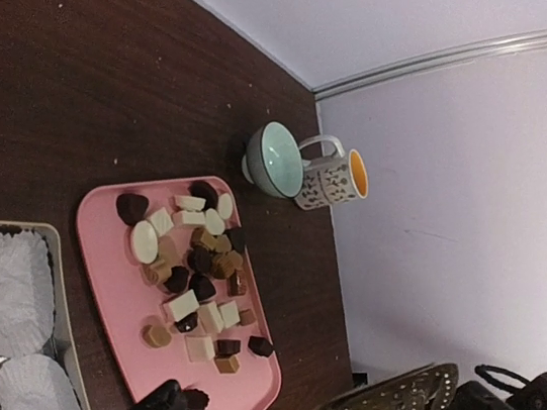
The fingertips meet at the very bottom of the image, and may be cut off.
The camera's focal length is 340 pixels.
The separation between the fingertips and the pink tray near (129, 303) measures 253 millimetres.
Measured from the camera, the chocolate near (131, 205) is 280 millimetres away.
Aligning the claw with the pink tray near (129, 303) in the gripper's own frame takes 177 millimetres to the left and 89 millimetres down.
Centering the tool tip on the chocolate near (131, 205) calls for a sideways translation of 175 millimetres to the left.
